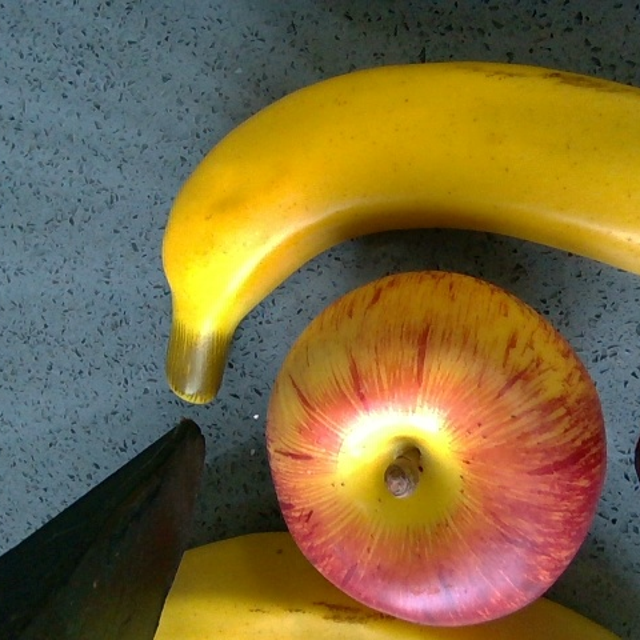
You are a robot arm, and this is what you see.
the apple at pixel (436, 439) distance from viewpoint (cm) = 10
